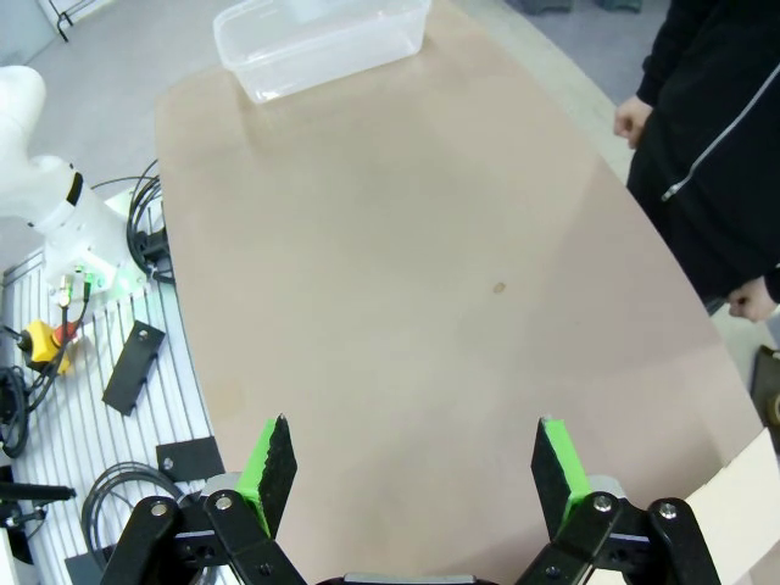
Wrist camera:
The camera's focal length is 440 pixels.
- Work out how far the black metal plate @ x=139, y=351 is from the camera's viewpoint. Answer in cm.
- about 62.7 centimetres
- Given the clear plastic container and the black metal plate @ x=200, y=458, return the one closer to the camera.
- the black metal plate
